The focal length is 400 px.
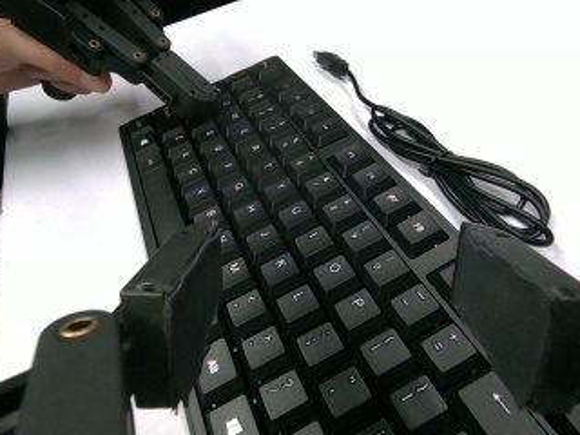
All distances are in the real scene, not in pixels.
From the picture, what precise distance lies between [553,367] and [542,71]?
0.813 feet

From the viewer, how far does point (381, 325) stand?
0.479 ft

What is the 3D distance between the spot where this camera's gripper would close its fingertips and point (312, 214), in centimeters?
7.2

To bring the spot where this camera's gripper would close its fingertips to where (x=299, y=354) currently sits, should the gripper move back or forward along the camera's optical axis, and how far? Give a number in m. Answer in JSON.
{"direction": "forward", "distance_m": 0.033}

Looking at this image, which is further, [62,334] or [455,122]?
[455,122]

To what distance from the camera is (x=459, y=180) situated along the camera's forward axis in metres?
0.196

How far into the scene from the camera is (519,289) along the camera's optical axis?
0.237 ft

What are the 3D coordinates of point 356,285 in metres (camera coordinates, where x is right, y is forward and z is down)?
(0.027, 0.159, 0.027)

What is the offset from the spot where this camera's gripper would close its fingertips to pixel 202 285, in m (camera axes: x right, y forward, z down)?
(-0.029, -0.030, 0.007)

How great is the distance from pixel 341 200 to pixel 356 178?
0.015 m

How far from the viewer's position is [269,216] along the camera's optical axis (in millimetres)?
196

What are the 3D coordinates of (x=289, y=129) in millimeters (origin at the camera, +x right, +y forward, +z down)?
(0, 231, -51)

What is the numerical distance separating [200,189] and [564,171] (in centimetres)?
18.9

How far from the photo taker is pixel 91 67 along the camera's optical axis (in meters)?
0.236

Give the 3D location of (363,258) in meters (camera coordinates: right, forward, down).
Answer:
(0.031, 0.166, 0.017)

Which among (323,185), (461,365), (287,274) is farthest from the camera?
(323,185)

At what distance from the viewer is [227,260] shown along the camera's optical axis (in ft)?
0.594

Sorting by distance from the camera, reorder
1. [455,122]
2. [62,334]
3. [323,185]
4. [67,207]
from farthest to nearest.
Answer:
[67,207]
[455,122]
[323,185]
[62,334]

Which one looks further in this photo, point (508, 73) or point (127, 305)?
point (508, 73)

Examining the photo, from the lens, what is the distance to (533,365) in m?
0.069

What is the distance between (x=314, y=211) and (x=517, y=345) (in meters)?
0.125

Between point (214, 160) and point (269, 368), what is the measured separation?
12.6cm

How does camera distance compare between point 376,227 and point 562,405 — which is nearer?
point 562,405

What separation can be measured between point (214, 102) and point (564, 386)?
24.8 centimetres

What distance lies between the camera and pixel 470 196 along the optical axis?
0.618 feet

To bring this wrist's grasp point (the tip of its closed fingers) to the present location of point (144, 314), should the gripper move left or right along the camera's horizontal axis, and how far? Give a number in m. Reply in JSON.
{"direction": "left", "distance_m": 0.036}

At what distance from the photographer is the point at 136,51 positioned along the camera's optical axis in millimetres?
233
